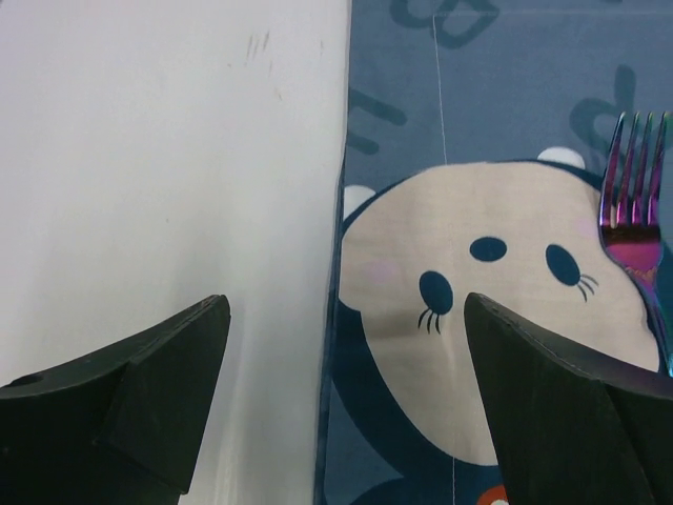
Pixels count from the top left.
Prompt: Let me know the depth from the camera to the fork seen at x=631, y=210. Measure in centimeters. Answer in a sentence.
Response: The fork seen at x=631, y=210 has a depth from the camera of 18.4 centimeters.

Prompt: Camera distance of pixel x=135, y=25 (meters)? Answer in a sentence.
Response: From where the picture was taken, pixel x=135, y=25 is about 0.238 meters away.

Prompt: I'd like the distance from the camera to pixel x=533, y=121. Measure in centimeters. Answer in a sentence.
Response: Pixel x=533, y=121 has a depth from the camera of 20.4 centimeters.

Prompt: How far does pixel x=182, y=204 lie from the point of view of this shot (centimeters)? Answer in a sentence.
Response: Along the camera's viewing axis, pixel x=182, y=204 is 19.5 centimeters out.

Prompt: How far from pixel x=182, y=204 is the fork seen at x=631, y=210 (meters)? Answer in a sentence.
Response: The distance separating the fork seen at x=631, y=210 and pixel x=182, y=204 is roughly 0.207 meters.

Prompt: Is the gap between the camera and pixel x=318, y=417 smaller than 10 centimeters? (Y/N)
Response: N

